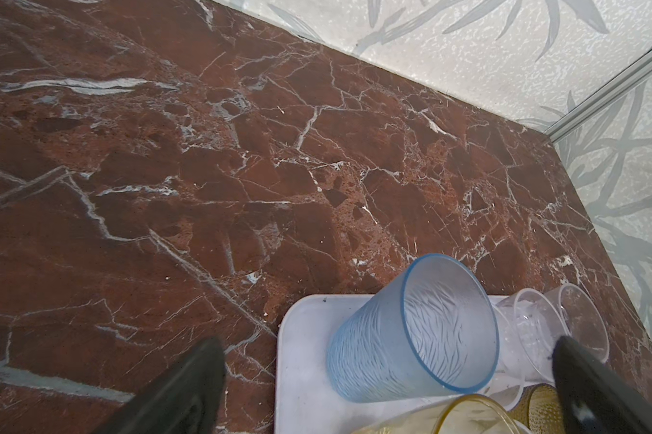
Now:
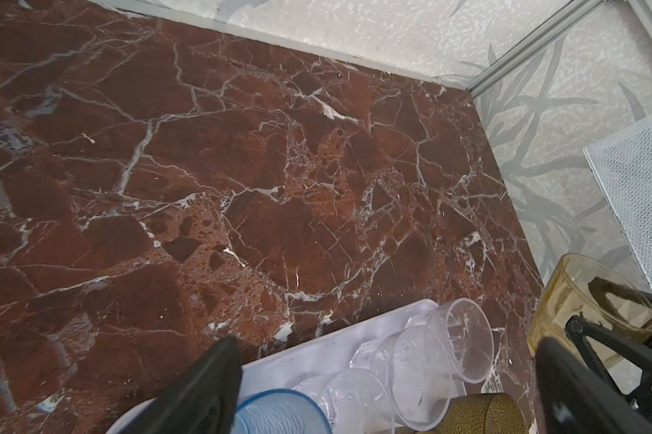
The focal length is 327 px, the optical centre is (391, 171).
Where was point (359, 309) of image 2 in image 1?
hidden
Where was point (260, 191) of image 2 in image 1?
[386, 171]
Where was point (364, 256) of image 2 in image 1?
[467, 245]
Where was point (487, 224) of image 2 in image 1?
[577, 252]
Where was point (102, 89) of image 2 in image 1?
[289, 81]
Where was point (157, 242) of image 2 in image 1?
[319, 188]
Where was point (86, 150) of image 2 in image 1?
[279, 116]
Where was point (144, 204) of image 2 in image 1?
[311, 160]
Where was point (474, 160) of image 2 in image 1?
[558, 193]
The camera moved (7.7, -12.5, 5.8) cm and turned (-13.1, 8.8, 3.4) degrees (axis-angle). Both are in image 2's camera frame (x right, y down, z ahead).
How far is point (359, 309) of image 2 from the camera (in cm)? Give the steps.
Same point in image 1: hidden, so can't triangulate
Estimated depth ≈ 41.1 cm
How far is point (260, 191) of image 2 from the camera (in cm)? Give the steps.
Same point in image 1: (386, 171)
Lens distortion: small
Corrected for the turn = (386, 171) rotated by (13.1, -8.8, -3.4) degrees = (332, 96)
Disparity in y = 96 − 191 = -95 px
Pixels from centre = 96 − 171 = -75 px
Depth = (focal length × move down − pixels from centre × move ahead) ÷ disparity = (327 × (-12.5) − (-75) × 5.8) ÷ (-95) = (-4087.5 − (-435)) ÷ (-95) = -3652.5 ÷ (-95) = 38.4 cm
